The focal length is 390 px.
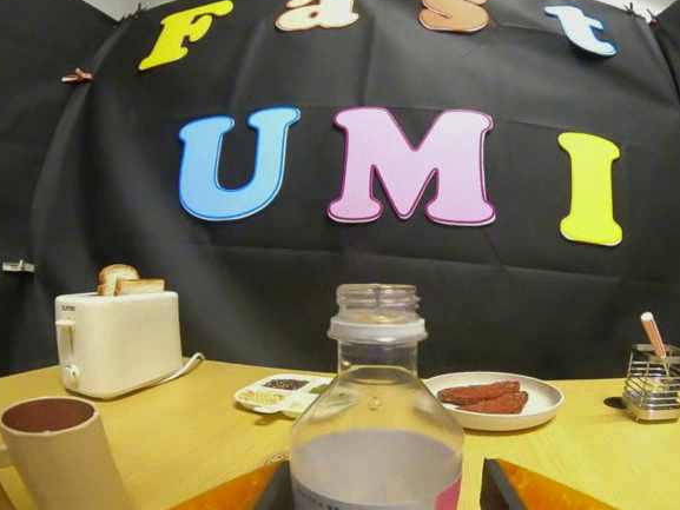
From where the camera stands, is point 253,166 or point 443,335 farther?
point 253,166

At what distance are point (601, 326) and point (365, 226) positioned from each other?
565 mm

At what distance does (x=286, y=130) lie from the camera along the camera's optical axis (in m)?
0.863

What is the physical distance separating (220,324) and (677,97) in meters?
1.416

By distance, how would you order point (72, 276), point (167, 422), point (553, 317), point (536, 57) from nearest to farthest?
point (167, 422) → point (553, 317) → point (536, 57) → point (72, 276)

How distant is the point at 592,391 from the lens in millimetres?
476

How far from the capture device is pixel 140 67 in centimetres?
101.8

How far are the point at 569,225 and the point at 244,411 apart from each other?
0.731m

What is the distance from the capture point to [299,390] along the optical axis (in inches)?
18.88

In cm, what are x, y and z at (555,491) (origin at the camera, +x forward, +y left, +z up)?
(9.0, -7.0, -8.9)

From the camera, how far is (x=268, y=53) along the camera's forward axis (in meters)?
0.913

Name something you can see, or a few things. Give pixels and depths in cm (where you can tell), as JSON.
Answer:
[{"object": "bottle", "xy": [376, 482], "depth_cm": 9.8}, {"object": "cup", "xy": [63, 462]}]

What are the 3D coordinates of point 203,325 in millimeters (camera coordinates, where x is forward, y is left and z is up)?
(852, 324, -177)

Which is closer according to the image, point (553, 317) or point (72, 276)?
point (553, 317)

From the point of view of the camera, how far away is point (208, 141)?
908mm

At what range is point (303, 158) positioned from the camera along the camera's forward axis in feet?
2.770

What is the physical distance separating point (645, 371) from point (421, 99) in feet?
2.514

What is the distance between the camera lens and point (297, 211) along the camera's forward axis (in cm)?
83.1
